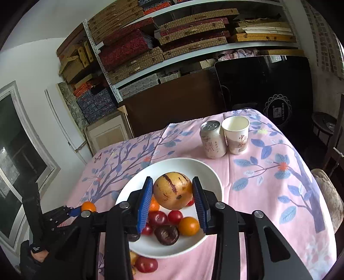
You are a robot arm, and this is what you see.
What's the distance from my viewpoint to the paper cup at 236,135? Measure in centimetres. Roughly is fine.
Roughly 28 cm from the viewpoint.

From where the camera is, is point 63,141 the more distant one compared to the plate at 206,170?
yes

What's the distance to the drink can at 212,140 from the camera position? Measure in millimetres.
It's roughly 316 mm from the lens.

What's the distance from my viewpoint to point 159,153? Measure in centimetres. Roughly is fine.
It's 47 cm away.

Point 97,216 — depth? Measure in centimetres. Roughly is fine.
Depth: 7 cm.

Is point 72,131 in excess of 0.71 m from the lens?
yes

